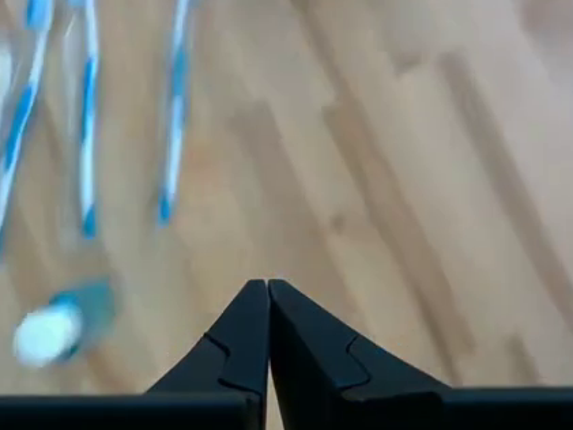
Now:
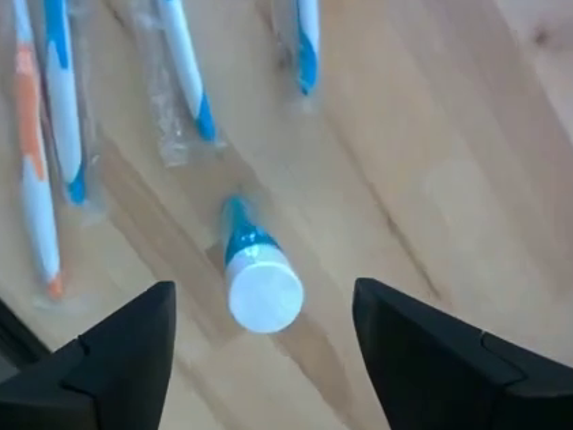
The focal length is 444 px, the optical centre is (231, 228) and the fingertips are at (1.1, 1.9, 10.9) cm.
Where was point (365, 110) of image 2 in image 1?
[205, 246]
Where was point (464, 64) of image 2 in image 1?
[280, 230]
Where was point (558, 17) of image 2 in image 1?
[349, 211]
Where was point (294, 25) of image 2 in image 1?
[159, 180]
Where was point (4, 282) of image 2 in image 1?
out of view
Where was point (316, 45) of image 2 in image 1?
[172, 195]
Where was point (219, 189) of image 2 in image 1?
[93, 276]
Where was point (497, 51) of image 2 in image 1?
[304, 226]
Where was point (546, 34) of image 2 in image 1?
[340, 222]
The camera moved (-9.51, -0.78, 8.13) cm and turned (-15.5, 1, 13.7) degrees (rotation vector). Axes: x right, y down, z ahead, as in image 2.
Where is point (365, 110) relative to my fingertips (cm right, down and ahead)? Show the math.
Same point in image 1: (205, 246)
Lens distortion: small
With the camera's turn undone = (205, 246) rotated by (15.5, -1, -13.7) degrees = (187, 132)
Shift in x = 187 - 365 = -178 px
Pixels from centre = 187 - 231 = -44 px
Depth = (focal length * move right - pixels from centre * move ahead) / shift = (444 * (-9.51) - (-44) * 8.13) / (-178) = (-4222.44 - (-357.72)) / (-178) = -3864.72 / (-178) = 21.7 cm
Right of the camera = (x - centre x) * depth / focal length = (365 - 231) * 21.7 / 444 = 6.5 cm
Down from the camera = (y - centre y) * depth / focal length = (110 - 228) * 21.7 / 444 = -5.8 cm
Offset = (right, down, depth) - fingertips = (6.5, -5.8, 21.7) - (1.1, 1.9, 10.9) = (5.4, -7.7, 10.8) cm
Between the fingers? no
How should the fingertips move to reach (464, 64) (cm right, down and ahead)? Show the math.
Same point in image 1: (280, 230)
Lens distortion: small
With the camera's turn undone = (280, 230) rotated by (15.5, -1, -13.7) degrees = (258, 97)
Shift in x = 258 - 464 = -206 px
Pixels from centre = 258 - 231 = 27 px
Depth = (focal length * move right - pixels from centre * move ahead) / shift = (444 * (-9.51) - 27 * 8.13) / (-206) = (-4222.44 - 219.51) / (-206) = -4441.95 / (-206) = 21.6 cm
Right of the camera ~ 11.5 cm
Down from the camera ~ -8.0 cm
Offset = (right, down, depth) - fingertips = (11.5, -8.0, 21.6) - (1.1, 1.9, 10.9) = (10.4, -9.9, 10.7) cm
Between the fingers? no
